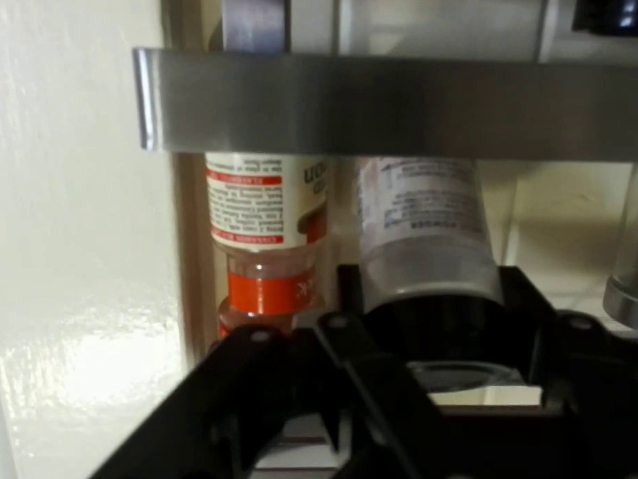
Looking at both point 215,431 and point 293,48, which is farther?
point 293,48

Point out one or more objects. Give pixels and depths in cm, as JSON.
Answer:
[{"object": "metal shelf", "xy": [405, 106], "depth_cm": 12.7}, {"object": "red-capped bottle", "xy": [264, 207], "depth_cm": 17.1}]

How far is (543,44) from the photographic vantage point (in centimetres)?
20.3

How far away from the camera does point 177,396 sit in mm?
97

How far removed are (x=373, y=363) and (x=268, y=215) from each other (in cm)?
8.4

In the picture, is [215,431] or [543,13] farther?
[543,13]

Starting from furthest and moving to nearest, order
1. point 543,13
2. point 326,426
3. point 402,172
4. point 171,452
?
1. point 543,13
2. point 402,172
3. point 326,426
4. point 171,452

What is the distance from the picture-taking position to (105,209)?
20.0cm

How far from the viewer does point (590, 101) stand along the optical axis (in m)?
0.127

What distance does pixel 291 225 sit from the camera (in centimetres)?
17.5

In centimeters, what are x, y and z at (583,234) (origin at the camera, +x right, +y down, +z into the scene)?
(12.2, -0.2, 23.0)

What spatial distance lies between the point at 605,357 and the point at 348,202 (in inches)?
5.10

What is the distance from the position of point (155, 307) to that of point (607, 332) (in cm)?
16.7

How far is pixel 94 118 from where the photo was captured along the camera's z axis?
18.9 centimetres

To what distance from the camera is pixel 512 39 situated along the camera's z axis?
0.202 m

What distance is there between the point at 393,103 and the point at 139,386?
17.1 centimetres

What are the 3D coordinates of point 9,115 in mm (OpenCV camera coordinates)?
(-113, -45, 189)

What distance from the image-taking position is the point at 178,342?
0.218 meters
